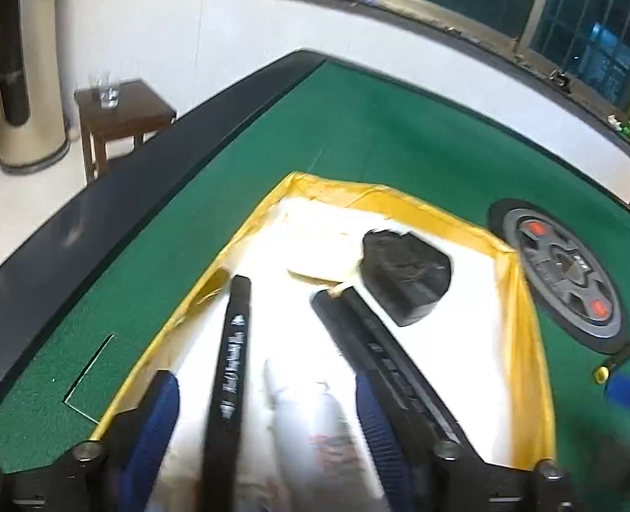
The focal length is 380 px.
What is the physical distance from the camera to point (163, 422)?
0.297ft

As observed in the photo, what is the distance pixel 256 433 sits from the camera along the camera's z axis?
0.489ft

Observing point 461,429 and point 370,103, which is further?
point 370,103

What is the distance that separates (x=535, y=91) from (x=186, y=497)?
4.812ft

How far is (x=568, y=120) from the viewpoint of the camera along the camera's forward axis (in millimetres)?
1105

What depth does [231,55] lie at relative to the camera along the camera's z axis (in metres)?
1.251

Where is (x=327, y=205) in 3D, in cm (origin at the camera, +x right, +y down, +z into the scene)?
(0.9, -3.5, 25.6)

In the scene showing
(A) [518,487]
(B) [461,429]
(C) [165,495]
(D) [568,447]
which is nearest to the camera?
(A) [518,487]

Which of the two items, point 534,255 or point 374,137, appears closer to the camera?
point 534,255

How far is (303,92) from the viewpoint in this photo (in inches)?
18.74

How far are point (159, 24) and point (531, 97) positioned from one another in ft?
4.660

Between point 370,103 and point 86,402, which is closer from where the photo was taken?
point 86,402

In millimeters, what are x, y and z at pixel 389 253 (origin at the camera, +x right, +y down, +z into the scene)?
(45, -2, 225)

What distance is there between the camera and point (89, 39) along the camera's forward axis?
47.73 inches

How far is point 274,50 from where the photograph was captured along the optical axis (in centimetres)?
121.6

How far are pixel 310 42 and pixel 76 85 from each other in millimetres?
1107

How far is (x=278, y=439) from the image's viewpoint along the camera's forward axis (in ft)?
0.458

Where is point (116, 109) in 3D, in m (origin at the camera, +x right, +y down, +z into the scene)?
(-0.540, -0.422, 0.886)

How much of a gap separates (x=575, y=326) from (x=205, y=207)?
0.328 meters

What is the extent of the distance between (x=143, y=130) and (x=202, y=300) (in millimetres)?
908

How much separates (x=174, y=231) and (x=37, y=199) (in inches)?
55.66

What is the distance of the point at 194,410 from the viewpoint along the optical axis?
14.8cm

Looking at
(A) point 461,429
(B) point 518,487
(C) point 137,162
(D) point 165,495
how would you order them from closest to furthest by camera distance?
(B) point 518,487
(D) point 165,495
(A) point 461,429
(C) point 137,162
